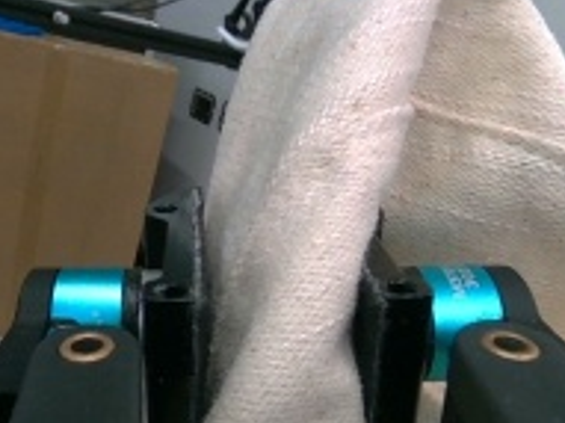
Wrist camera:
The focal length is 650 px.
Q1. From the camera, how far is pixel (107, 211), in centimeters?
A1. About 193.4cm.

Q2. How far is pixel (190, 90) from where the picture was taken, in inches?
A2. About 93.2in.

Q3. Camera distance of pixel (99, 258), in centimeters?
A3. About 196.9cm.

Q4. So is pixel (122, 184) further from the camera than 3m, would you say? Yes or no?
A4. No.

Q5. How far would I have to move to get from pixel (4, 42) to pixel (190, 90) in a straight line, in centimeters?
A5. About 84.9cm.

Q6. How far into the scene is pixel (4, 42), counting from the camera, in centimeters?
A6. About 161.2cm.

